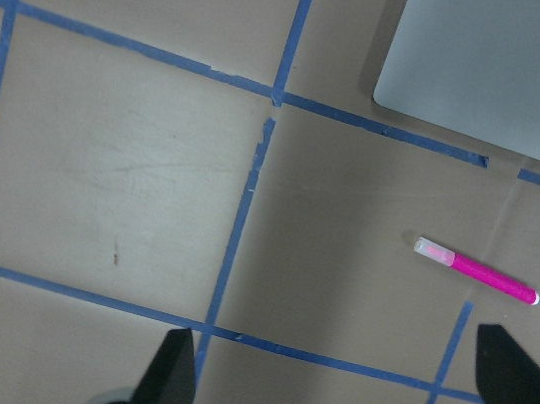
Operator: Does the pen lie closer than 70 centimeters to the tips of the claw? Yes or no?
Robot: yes
